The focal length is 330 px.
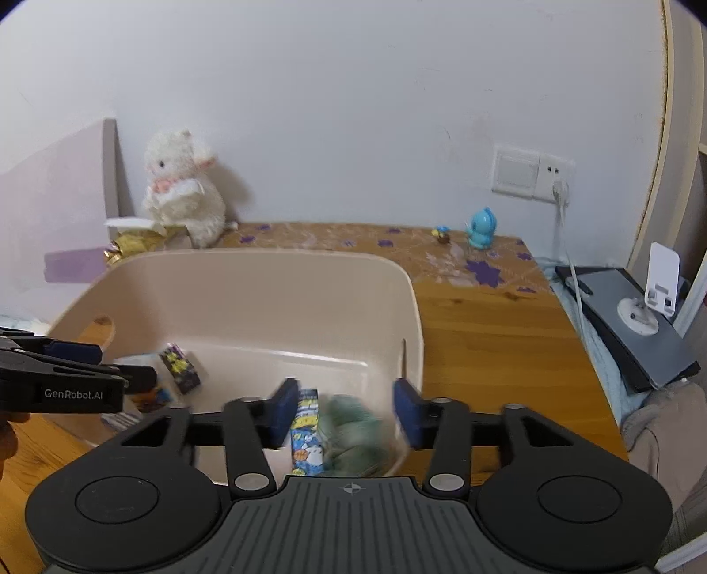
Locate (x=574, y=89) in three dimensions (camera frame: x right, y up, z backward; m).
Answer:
(0.401, 0.396, -0.388)

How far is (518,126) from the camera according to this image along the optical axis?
0.462 meters

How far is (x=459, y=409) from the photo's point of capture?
9.1 cm

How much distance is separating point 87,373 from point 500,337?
0.388m

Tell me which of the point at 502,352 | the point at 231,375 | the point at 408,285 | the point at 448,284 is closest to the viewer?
the point at 408,285

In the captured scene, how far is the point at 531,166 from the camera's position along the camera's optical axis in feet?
1.632

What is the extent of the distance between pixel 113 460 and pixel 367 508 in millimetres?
55

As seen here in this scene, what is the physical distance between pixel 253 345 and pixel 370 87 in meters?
0.448

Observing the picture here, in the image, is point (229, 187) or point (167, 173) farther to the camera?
point (229, 187)

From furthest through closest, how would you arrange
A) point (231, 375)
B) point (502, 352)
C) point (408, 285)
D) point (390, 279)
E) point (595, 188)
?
point (595, 188)
point (502, 352)
point (231, 375)
point (390, 279)
point (408, 285)

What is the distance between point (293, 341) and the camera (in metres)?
0.328

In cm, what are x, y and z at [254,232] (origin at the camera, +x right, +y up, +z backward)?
(-18.1, 14.8, -59.8)

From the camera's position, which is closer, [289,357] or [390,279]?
[390,279]

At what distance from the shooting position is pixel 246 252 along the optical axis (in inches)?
11.06

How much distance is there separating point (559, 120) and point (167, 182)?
70.3 cm

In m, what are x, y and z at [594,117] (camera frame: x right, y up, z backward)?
(0.452, 0.359, -0.409)

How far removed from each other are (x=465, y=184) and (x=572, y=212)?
23.9cm

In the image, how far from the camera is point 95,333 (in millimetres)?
372

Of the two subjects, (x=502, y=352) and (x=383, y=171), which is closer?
(x=502, y=352)

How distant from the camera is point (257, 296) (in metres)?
0.304

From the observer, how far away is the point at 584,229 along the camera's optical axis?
549 millimetres

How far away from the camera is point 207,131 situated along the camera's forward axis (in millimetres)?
526

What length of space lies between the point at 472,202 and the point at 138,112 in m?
0.707
